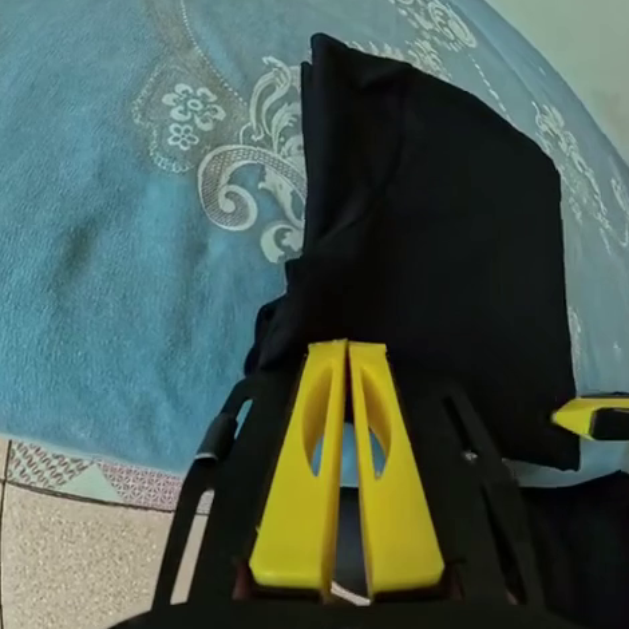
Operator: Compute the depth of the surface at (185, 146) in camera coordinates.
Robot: Depth: 20.2 centimetres.
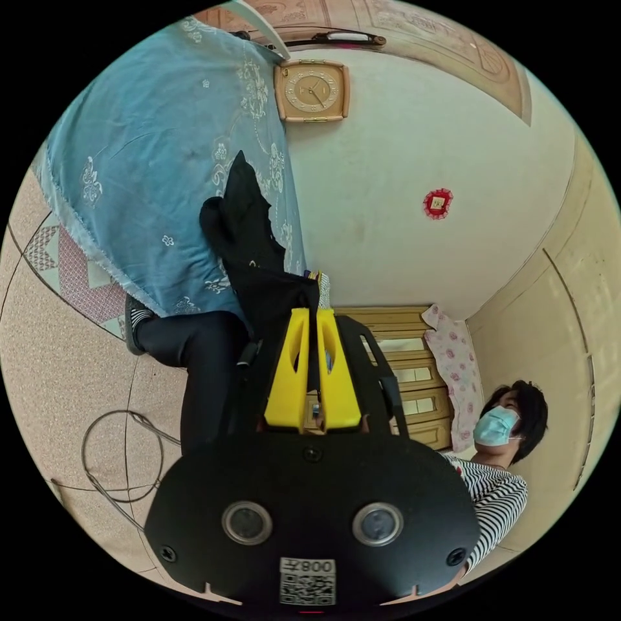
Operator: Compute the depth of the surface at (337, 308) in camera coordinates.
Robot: Depth: 235.3 centimetres.
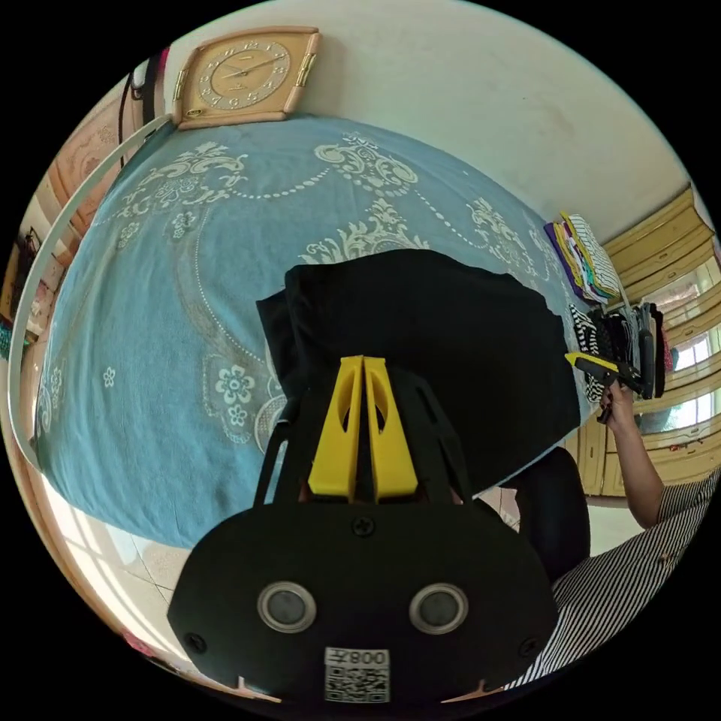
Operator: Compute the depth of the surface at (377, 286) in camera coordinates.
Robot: Depth: 25.7 centimetres.
